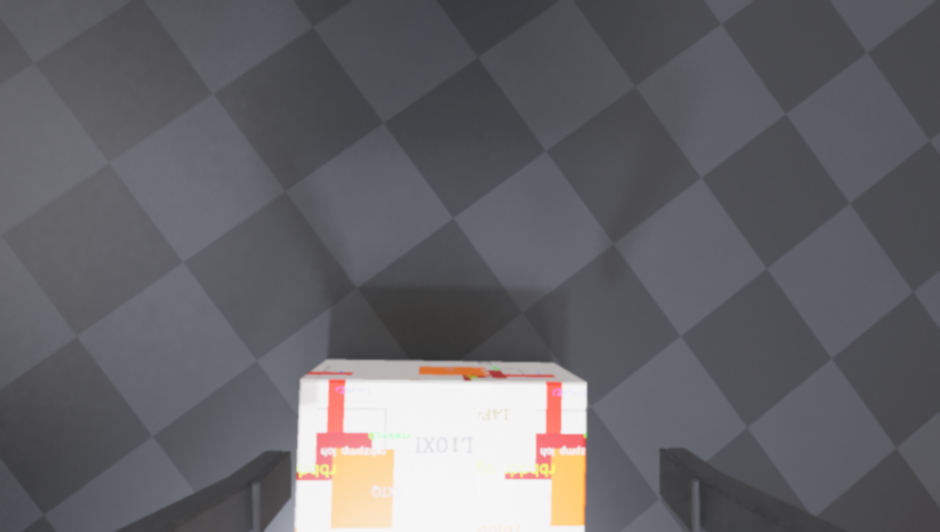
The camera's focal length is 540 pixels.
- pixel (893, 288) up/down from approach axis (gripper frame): 44 mm up
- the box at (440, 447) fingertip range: 33 mm
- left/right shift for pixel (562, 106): 37 mm to the right
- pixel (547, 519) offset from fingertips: 23 mm to the right, then 27 mm down, then 33 mm forward
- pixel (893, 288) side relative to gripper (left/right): right
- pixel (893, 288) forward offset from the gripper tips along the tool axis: 96 mm
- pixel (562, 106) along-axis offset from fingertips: 85 mm
